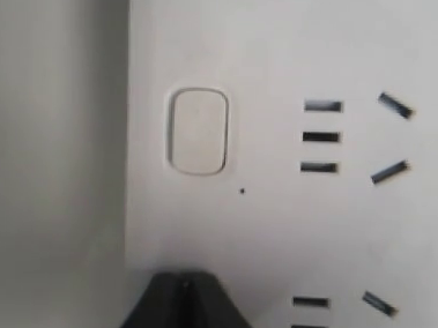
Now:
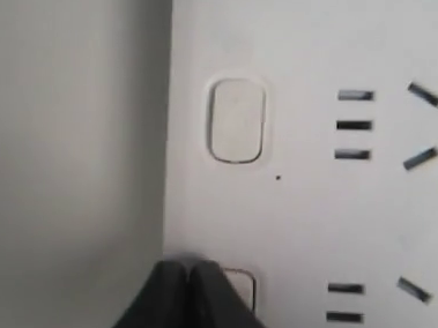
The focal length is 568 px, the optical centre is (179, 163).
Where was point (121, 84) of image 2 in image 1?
[52, 3]
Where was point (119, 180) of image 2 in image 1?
[58, 126]
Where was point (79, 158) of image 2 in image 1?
[5, 100]
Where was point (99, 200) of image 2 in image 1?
[35, 151]
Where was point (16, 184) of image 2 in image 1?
out of view
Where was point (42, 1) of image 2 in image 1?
out of view
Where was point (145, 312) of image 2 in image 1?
on the gripper
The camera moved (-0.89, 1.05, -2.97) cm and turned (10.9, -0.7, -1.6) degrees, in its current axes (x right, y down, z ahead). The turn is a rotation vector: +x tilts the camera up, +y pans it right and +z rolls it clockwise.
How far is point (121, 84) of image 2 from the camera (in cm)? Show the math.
In image 1: (52, 3)
Lens distortion: small
Corrected for the turn = (52, 3) rotated by (-10.9, 0.7, 1.6) degrees = (66, 112)
Parallax in x = 66 - 121 = -55 px
Pixels from centre = 66 - 179 = -113 px
Depth = (focal length * move right - pixels from centre * move ahead) / parallax = (568 * (-0.89) - (-113) * (-2.97)) / (-55) = (-505.52 - 335.61) / (-55) = -841.13 / (-55) = 15.3 cm
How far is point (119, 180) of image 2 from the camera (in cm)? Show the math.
In image 1: (58, 126)
Lens distortion: small
Corrected for the turn = (58, 126) rotated by (-10.9, 0.7, 1.6) degrees = (64, 231)
Parallax in x = 64 - 119 = -55 px
Pixels from centre = 64 - 179 = -115 px
Depth = (focal length * move right - pixels from centre * move ahead) / parallax = (568 * (-0.89) - (-115) * (-2.97)) / (-55) = (-505.52 - 341.55) / (-55) = -847.07 / (-55) = 15.4 cm
